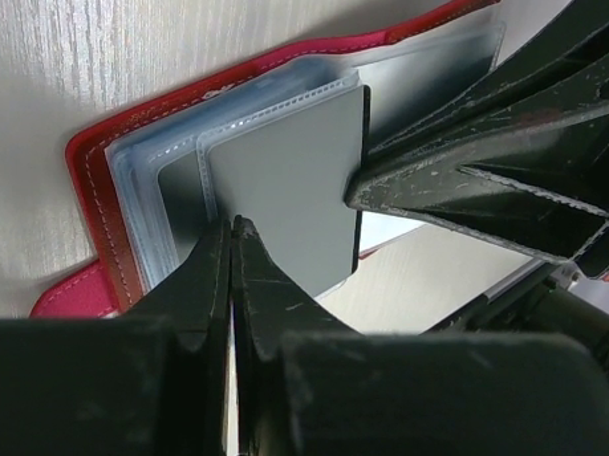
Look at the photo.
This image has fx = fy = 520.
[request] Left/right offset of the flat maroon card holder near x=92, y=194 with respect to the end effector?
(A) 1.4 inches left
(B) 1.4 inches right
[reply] (A)
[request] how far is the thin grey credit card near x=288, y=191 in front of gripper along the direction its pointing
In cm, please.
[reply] 1.5 centimetres
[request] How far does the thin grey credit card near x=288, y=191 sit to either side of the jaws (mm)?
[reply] 17 millimetres right
